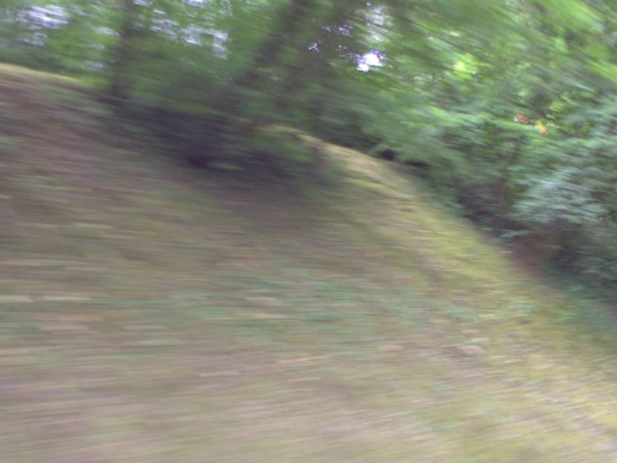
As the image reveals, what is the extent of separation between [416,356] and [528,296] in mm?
3886

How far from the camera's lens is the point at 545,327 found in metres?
10.4

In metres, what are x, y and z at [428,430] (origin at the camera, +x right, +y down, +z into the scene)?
(0.94, 1.52, 6.21)

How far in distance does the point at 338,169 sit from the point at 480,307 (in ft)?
11.0

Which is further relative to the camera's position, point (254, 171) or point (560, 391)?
point (254, 171)

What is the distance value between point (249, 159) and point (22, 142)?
345cm

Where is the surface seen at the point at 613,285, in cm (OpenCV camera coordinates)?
(534, 98, 1470)

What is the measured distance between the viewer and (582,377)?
9412 millimetres

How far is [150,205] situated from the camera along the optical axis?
748 cm

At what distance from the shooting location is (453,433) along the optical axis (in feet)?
20.7

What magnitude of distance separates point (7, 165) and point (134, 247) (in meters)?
1.42

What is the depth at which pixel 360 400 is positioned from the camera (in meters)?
6.08

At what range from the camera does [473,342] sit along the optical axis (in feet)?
27.9

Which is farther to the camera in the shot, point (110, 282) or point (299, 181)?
point (299, 181)

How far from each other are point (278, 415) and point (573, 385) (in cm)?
482

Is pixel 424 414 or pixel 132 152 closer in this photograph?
pixel 424 414

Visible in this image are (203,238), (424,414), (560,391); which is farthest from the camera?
(560,391)

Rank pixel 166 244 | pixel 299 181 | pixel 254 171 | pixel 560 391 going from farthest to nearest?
pixel 299 181 → pixel 254 171 → pixel 560 391 → pixel 166 244

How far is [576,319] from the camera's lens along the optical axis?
11.3 meters

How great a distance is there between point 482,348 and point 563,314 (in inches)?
117

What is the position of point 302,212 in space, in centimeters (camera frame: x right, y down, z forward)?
(-10, -21, 957)

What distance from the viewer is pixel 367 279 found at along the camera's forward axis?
27.9 feet

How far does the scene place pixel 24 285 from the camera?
520 centimetres
